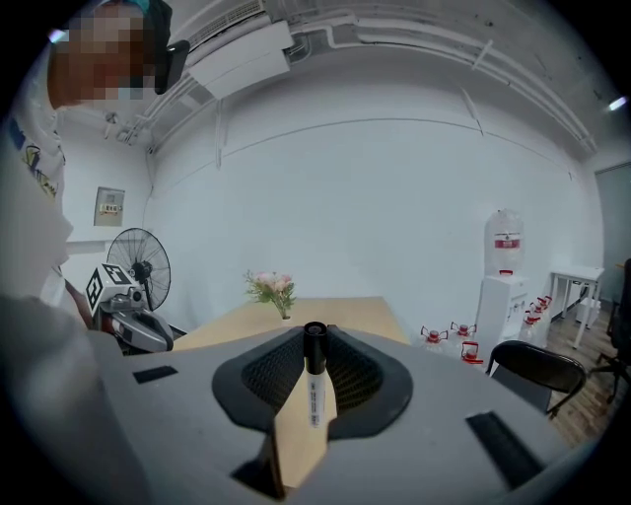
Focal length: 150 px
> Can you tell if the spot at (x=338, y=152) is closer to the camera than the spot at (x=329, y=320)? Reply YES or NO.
NO
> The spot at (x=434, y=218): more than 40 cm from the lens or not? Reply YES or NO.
YES
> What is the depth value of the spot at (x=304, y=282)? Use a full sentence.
The spot at (x=304, y=282) has a depth from the camera of 111.2 cm.
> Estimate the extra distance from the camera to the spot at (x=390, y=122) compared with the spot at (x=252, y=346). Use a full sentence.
Subtracting the depth of the spot at (x=252, y=346) from that of the spot at (x=390, y=122) gives 83.6 cm.
